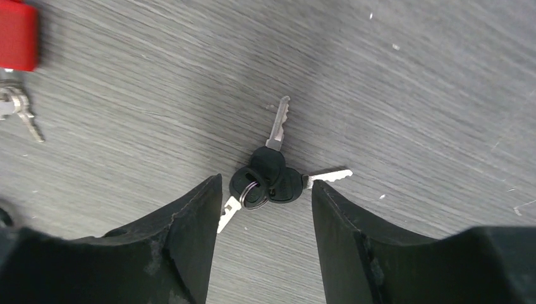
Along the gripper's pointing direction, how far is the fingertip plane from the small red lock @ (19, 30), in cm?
approx. 4.2 cm

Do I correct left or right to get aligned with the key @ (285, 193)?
right

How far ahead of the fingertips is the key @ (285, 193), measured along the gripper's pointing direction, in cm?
approx. 0.6 cm

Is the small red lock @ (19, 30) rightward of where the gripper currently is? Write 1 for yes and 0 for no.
0

